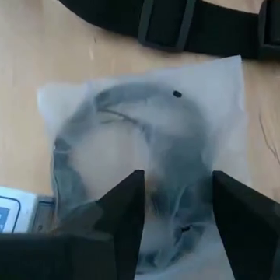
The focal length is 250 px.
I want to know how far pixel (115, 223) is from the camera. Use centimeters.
6.2 cm
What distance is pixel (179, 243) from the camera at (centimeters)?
9.7 cm
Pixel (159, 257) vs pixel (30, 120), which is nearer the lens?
pixel (159, 257)
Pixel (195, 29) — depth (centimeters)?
12.1 cm
